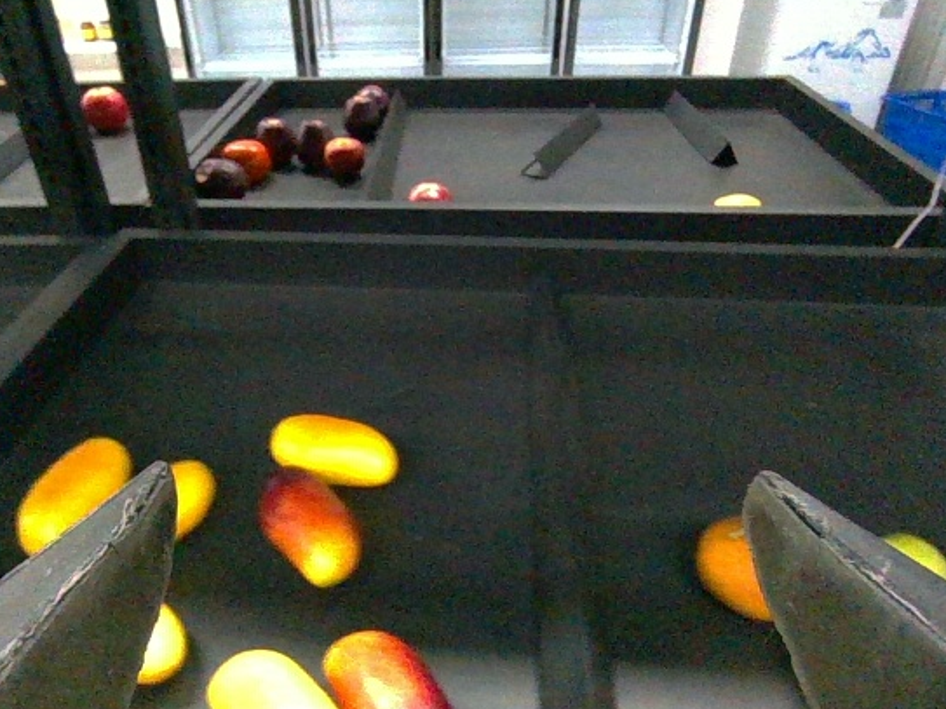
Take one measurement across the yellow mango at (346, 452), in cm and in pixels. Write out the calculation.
Actual size: about 12.4 cm
Edges: (269, 440), (400, 461)
Apparent size = sqrt((400 - 269)^2 + (461 - 440)^2) = 133 px
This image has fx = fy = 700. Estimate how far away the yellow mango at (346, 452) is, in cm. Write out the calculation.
Distance = focal length * actual size / apparent size = 700 * 12.4 / 133 = 65.3 cm
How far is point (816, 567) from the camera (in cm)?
8.5
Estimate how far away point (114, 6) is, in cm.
81.5
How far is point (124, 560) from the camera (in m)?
0.082
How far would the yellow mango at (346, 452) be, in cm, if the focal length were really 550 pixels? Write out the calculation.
Distance = focal length * actual size / apparent size = 550 * 12.4 / 133 = 51.3 cm
